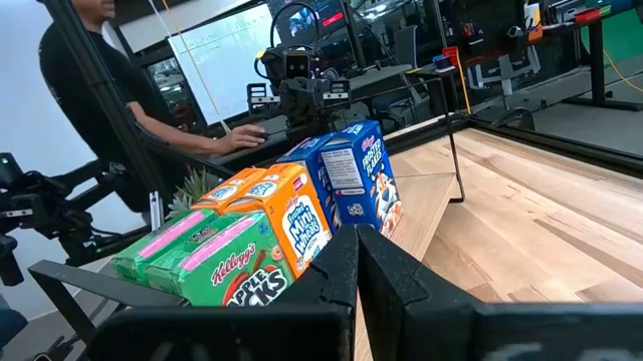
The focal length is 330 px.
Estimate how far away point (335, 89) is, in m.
0.591
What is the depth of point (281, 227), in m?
0.260
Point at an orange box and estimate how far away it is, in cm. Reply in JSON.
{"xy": [282, 196], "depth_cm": 26.7}
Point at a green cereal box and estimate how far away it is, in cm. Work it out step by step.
Position in the image: (233, 274)
Opposite edges: (187, 298), (276, 239)
Apparent span = sqrt((276 - 187)^2 + (298 - 239)^2) = 107 px
True span: about 7.6 cm
Depth = focal length * true span / apparent span = 330 * 7.6 / 107 = 23.4 cm
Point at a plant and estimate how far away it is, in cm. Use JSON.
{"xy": [199, 184], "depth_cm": 67.8}
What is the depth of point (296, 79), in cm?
56.5
